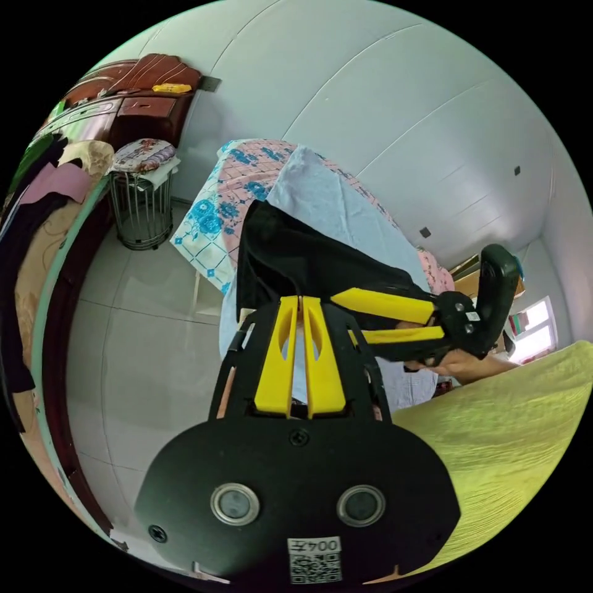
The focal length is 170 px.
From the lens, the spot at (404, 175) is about 40.0 inches away.
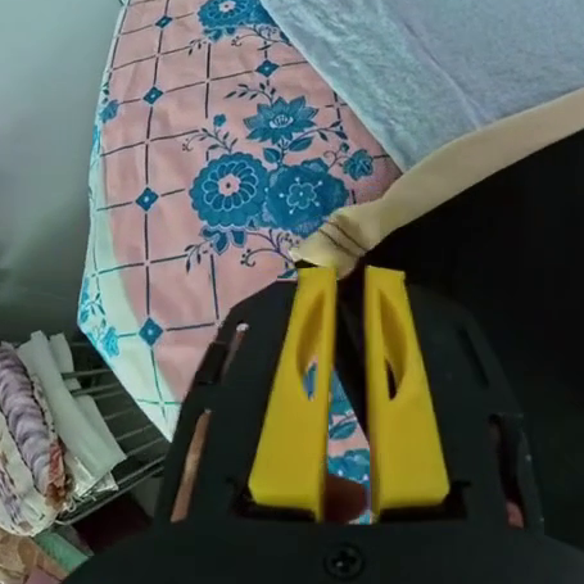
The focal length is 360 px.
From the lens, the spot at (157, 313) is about 9.7 inches away.
